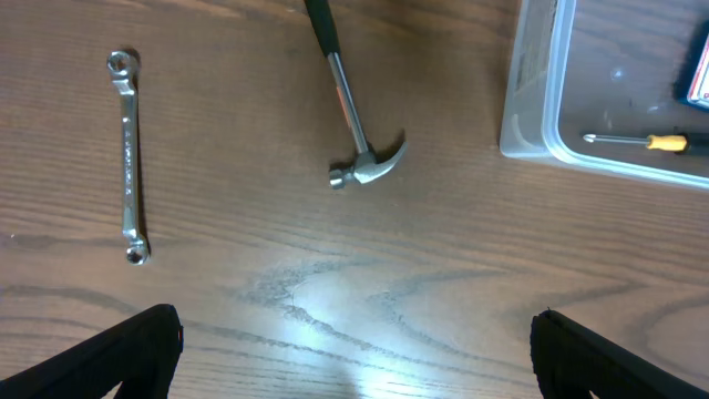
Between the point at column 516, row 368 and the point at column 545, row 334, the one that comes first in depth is the point at column 545, row 334.
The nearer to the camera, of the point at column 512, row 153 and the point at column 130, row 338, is the point at column 130, row 338.
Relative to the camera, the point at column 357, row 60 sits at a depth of 11 in.
